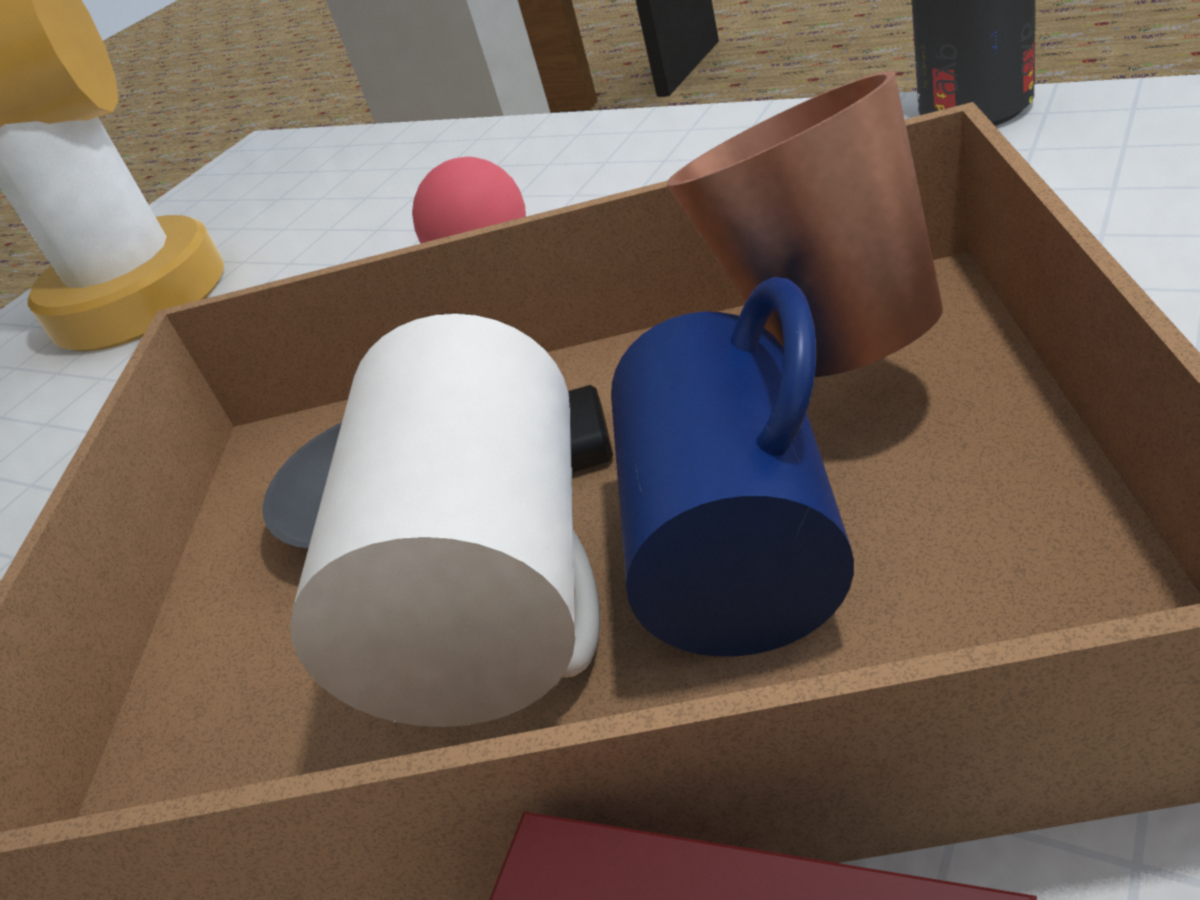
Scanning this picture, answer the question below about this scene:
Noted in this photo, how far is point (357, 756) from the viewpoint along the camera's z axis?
35.7 cm

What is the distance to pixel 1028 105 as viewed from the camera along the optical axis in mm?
608

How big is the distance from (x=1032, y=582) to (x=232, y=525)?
0.34m

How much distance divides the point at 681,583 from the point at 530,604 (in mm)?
61

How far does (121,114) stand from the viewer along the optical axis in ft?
12.46

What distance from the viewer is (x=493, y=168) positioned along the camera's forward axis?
0.59 metres

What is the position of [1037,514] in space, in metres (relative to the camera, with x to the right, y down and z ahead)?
(0.155, 0.023, 0.363)

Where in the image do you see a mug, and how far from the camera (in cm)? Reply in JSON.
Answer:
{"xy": [448, 532], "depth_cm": 26.9}

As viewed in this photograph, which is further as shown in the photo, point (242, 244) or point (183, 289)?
point (242, 244)

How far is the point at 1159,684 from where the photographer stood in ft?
0.80

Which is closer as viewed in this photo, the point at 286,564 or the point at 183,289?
the point at 286,564

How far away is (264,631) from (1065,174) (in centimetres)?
45.5

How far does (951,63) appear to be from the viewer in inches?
22.69

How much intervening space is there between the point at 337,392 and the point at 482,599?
0.938 feet

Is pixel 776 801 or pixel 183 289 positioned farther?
pixel 183 289

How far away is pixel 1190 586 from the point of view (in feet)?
1.06

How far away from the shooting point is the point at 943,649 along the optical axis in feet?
1.08

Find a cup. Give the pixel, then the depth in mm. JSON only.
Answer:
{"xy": [824, 219], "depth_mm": 353}

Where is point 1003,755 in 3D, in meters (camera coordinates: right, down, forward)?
(0.102, 0.077, 0.259)
